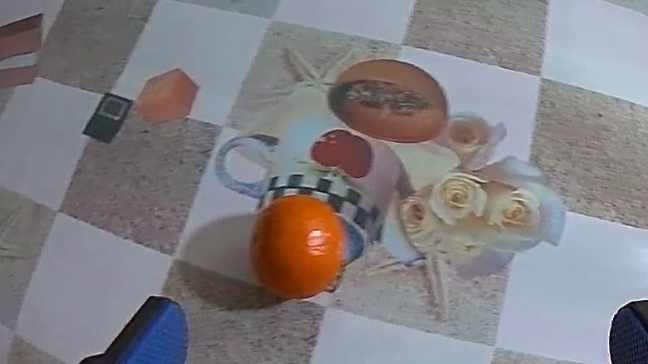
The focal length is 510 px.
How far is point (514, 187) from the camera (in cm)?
21.0
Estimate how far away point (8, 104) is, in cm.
21.8
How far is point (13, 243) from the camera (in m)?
0.189
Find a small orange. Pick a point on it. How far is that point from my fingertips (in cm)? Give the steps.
Where the fingertips would meet: pixel (393, 284), depth ≈ 13.1 cm
Small orange: pixel (295, 235), depth ≈ 16.6 cm
Forward = object depth − fingertip depth = 16.6 − 13.1 = 3.5 cm
Right of the fingertips ≈ -3.3 cm
Down from the fingertips ≈ -0.7 cm
Straight-line distance = √(forward² + right² + down²) = √(3.5² + (-3.3)² + (-0.7)²) = 4.9 cm
